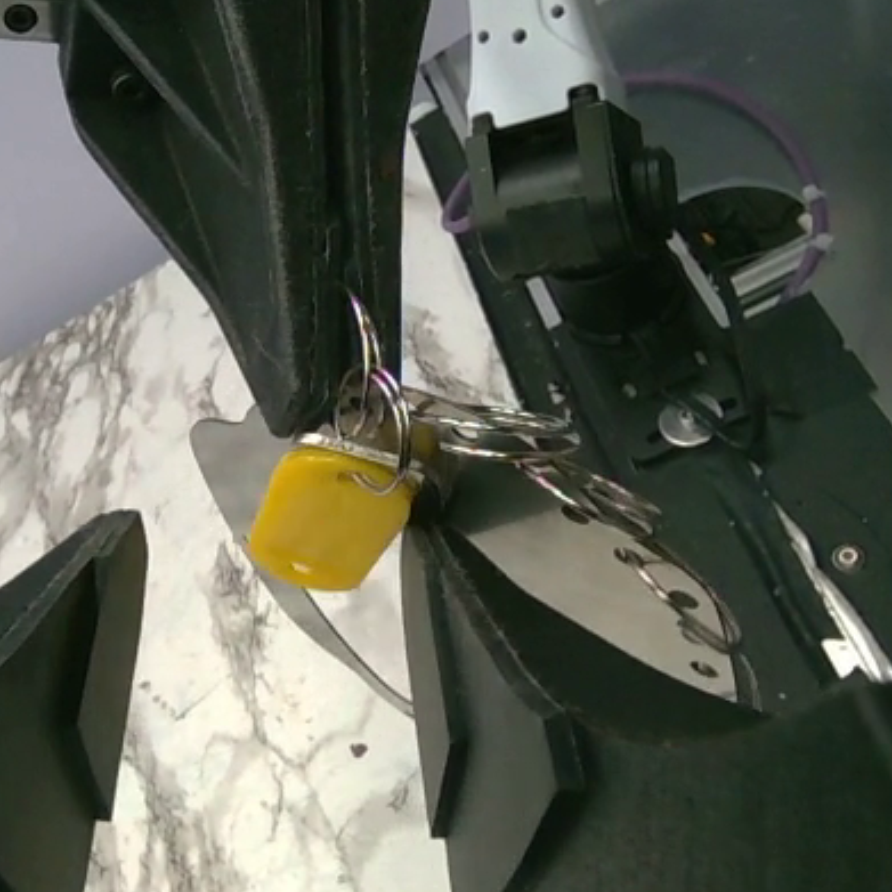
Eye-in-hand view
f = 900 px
The estimated width of the yellow-headed key at (325, 514) is 20 mm.
The depth of the yellow-headed key at (325, 514) is 133 mm.
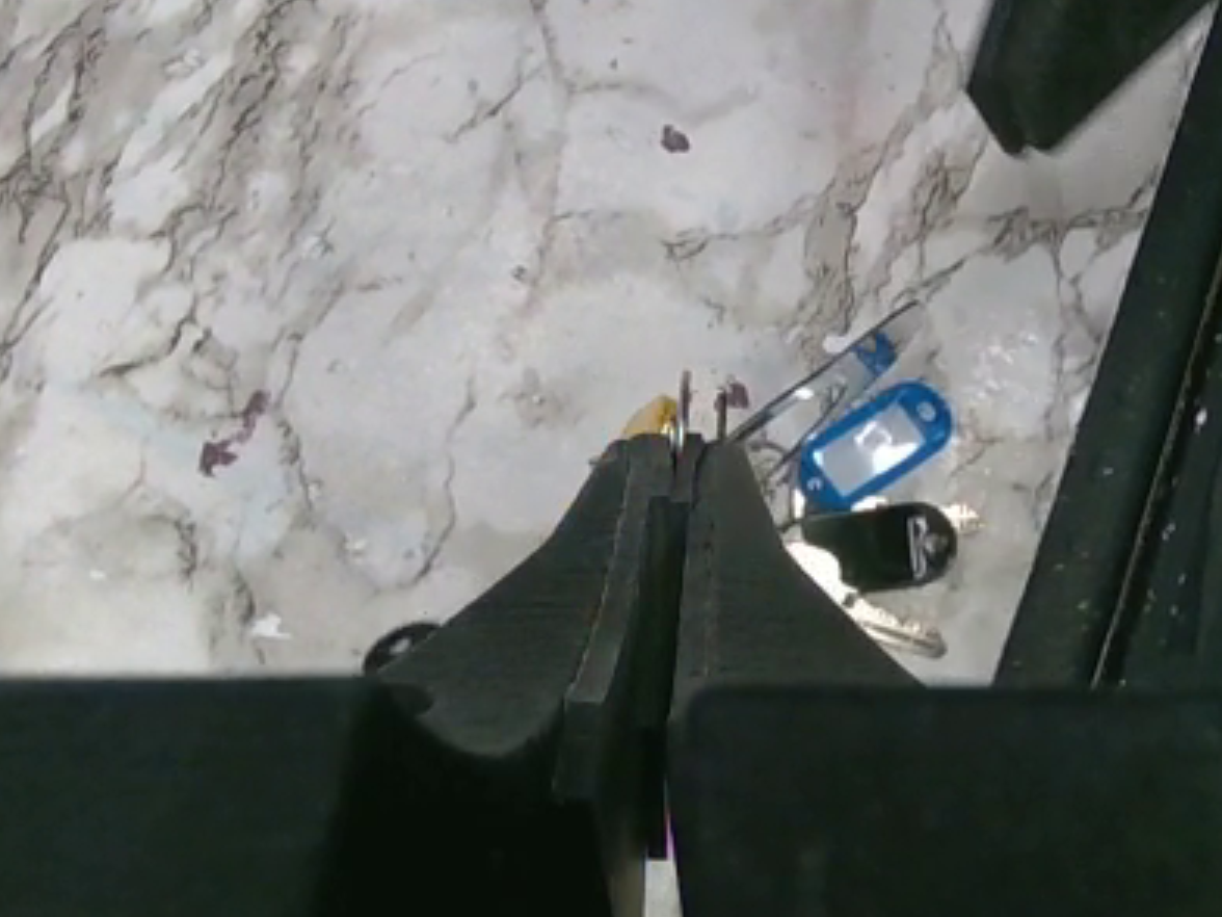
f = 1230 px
The estimated width of the black key at (880, 547) is 22 mm.
The depth of the blue key at (871, 441) is 338 mm.
